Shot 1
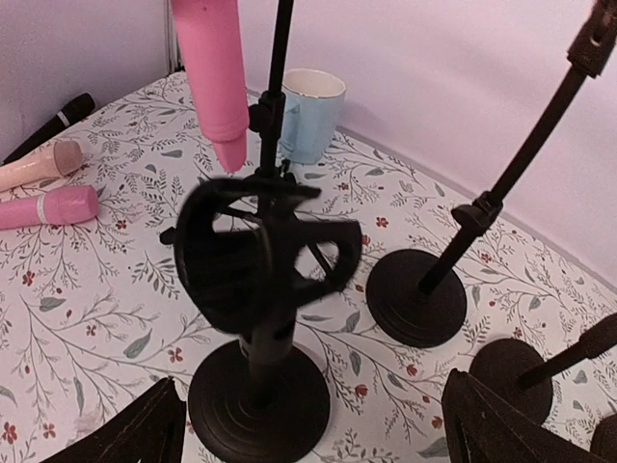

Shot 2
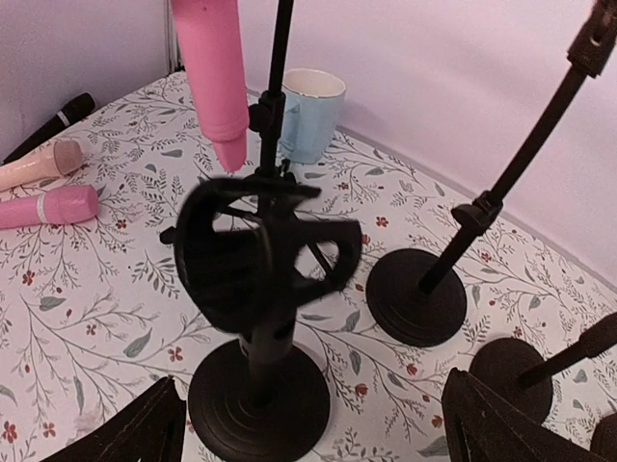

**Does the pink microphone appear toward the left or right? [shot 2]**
left

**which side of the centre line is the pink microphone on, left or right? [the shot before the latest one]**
left

